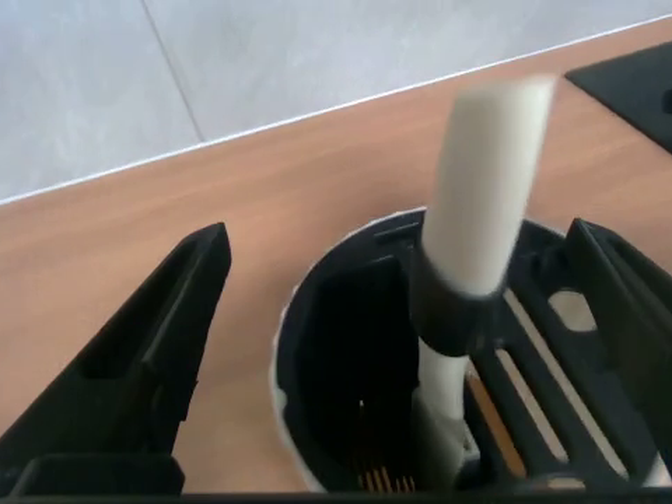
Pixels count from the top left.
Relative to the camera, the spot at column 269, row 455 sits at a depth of 13.8 in.
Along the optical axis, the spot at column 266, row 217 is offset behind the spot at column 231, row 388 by 5.5 in.
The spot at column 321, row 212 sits 20.6 in from the camera.
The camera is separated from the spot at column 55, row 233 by 21.7 in.
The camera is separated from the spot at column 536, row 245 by 7.8 in.
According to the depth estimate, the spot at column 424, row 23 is 25.2 in from the camera.
